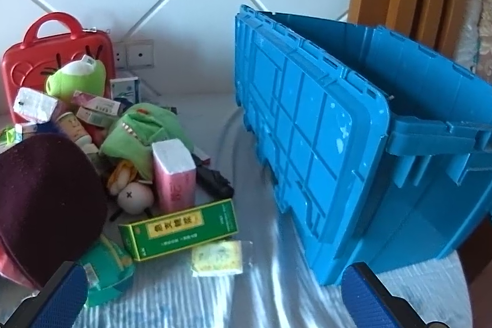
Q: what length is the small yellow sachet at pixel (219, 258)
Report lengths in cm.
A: approx. 7.6 centimeters
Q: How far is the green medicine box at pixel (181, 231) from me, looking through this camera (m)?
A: approx. 0.437 meters
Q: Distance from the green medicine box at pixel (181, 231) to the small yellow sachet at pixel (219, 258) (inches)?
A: approx. 2.6 inches
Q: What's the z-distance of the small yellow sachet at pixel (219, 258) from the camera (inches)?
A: approx. 17.1 inches
